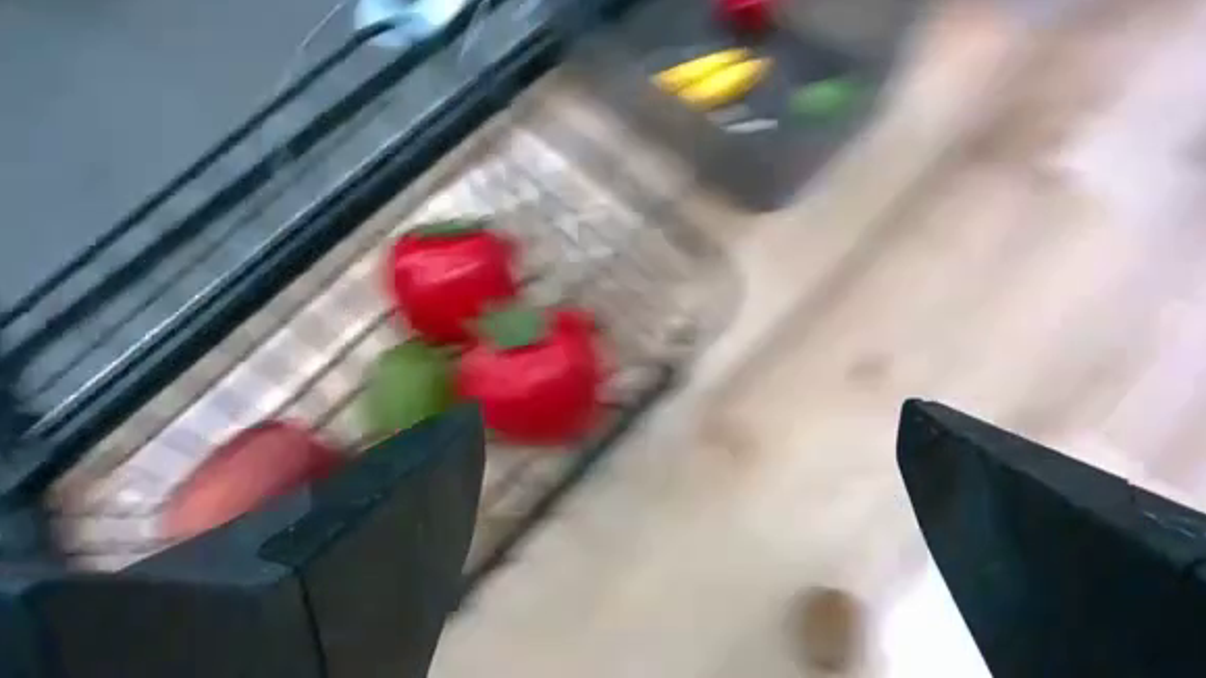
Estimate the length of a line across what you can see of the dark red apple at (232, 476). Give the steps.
Actual size ≈ 7.0 cm
Edge pixels: (165, 508), (316, 439)
Size in the image = √((316 - 165)² + (508 - 439)²) = 166 px
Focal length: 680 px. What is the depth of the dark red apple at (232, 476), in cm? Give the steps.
Depth = focal length · actual size / size in the image = 680 · 7.0 / 166 = 28.7 cm
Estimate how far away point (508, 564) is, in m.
0.32
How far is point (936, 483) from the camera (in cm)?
9.5
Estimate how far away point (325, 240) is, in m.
0.41
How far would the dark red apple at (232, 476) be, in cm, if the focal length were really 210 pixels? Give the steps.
Depth = focal length · actual size / size in the image = 210 · 7.0 / 166 = 8.9 cm
